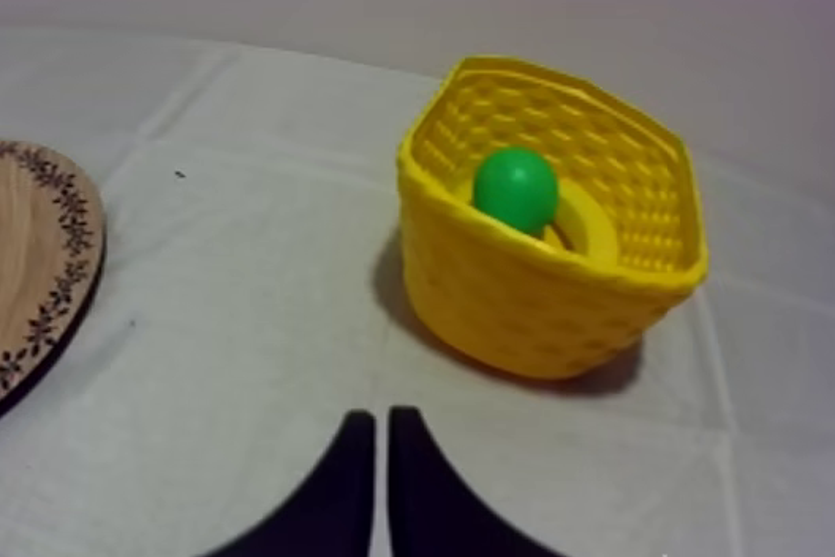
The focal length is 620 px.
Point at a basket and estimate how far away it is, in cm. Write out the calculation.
Position in the image: (522, 314)
Edge pixels: (400, 147), (677, 303)
Apparent span = √((677 − 400)² + (303 − 147)²) = 318 px
True span ≈ 16.2 cm
Depth = focal length × true span / apparent span = 620 × 16.2 / 318 = 31.6 cm
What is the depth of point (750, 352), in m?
0.406
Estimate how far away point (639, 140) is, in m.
0.423
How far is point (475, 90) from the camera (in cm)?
42.4
